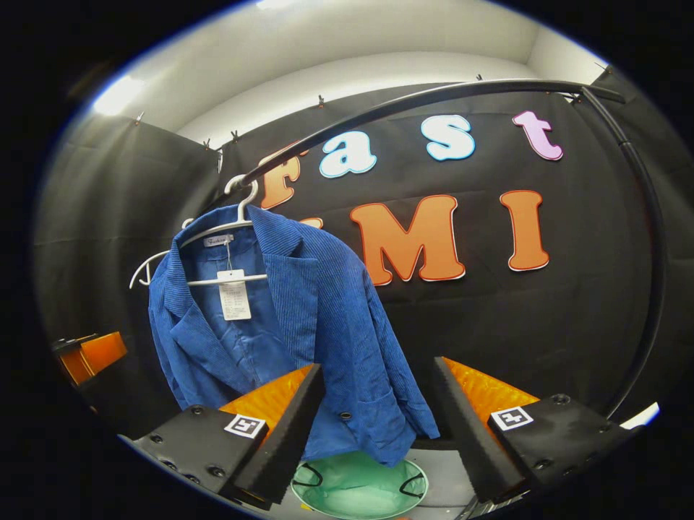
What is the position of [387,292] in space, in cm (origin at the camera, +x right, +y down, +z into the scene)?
(14.4, 13.6, 82.0)

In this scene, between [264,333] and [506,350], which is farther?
[506,350]

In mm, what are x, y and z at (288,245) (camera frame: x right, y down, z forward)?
(-94, -27, 359)

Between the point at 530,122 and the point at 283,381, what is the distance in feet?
3.860

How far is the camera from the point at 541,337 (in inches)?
23.26

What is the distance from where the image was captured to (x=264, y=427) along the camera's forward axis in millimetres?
64

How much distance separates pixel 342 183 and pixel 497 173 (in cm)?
60.2

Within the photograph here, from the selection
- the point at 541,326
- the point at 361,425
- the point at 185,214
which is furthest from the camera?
the point at 185,214

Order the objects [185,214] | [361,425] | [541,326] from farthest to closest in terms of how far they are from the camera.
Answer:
[185,214], [541,326], [361,425]

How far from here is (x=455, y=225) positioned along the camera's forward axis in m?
0.731

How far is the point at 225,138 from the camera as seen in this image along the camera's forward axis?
111.8 cm

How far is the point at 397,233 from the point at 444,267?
0.702ft

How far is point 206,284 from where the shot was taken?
0.353 m

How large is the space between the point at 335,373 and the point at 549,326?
0.795 meters

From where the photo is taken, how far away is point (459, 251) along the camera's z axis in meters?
0.728

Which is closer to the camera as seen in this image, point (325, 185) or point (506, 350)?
point (506, 350)

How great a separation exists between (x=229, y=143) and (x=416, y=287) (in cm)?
129.4

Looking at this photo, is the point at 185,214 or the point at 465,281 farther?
the point at 185,214

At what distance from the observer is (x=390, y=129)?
31.88 inches

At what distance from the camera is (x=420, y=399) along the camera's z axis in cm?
37.9

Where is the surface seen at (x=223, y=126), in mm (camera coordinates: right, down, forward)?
(-890, -1046, 1181)

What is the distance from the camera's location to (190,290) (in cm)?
34.4

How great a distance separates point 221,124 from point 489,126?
164.3 centimetres
